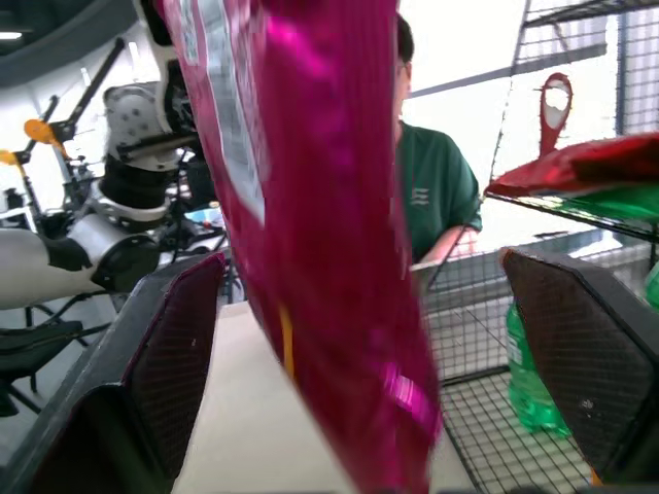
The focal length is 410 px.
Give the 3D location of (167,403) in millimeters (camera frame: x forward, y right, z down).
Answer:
(67, -26, 26)

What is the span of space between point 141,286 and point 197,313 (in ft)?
0.038

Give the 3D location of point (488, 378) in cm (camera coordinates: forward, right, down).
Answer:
(44.4, 18.2, 14.7)

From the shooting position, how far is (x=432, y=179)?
93.2 centimetres

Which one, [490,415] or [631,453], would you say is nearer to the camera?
[631,453]

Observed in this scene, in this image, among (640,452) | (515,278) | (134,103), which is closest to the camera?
(640,452)

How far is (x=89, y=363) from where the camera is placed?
0.061m

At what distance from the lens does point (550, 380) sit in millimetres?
81

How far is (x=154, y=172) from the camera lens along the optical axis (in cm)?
35.1

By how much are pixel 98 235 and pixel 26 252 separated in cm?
5.5

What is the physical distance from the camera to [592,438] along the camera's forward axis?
0.069m

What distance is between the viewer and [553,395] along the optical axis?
8.0 cm

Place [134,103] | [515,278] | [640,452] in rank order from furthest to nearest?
[134,103], [515,278], [640,452]

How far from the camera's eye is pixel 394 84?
8.1 centimetres

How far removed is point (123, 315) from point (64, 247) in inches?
13.07

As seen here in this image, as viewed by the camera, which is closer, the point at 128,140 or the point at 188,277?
the point at 188,277

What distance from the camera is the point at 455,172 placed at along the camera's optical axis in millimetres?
935

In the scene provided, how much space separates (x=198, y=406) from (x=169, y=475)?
0.52 inches

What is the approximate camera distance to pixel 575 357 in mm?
74

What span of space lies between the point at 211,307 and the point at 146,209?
319 millimetres

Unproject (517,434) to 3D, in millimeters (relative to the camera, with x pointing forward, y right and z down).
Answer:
(363, 176, 173)

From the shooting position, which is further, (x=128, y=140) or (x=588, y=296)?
(x=128, y=140)
